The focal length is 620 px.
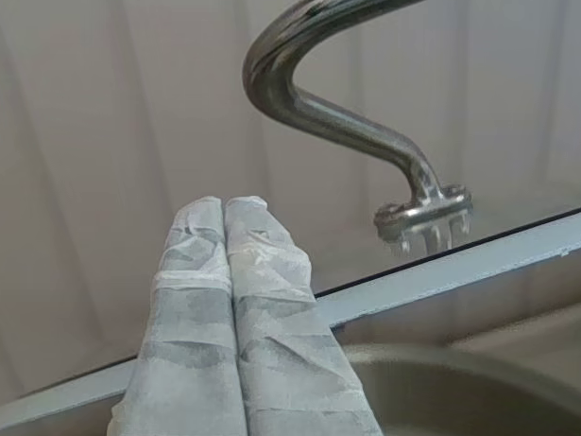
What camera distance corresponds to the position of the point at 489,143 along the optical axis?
0.49 meters

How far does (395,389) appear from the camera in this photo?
43.3cm

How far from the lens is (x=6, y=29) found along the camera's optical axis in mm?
324

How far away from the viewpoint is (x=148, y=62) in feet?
1.19

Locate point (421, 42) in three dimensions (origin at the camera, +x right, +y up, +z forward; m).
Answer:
(0.080, 0.111, 0.423)

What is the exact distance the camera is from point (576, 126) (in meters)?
0.51

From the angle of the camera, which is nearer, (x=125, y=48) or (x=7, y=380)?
(x=125, y=48)

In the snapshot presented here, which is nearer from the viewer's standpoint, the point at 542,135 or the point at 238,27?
the point at 238,27

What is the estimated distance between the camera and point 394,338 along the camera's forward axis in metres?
0.56

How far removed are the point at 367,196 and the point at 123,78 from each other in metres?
0.20

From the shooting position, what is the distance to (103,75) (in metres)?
0.36

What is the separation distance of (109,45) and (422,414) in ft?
1.02

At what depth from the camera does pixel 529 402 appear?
15.68 inches

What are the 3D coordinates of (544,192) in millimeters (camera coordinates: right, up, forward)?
(195, 19, 534)

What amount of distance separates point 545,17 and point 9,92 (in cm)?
34.4

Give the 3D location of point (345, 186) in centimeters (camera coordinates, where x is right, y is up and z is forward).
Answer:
(3.7, 2.2, 46.5)

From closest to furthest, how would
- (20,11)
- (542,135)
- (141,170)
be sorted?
1. (20,11)
2. (141,170)
3. (542,135)

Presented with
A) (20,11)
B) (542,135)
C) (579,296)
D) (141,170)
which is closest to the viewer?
(20,11)

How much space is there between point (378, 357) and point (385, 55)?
0.649 ft

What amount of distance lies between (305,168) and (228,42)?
0.11 m

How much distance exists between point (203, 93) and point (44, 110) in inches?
3.83

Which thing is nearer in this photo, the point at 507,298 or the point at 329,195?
the point at 329,195

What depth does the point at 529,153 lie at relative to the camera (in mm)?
506
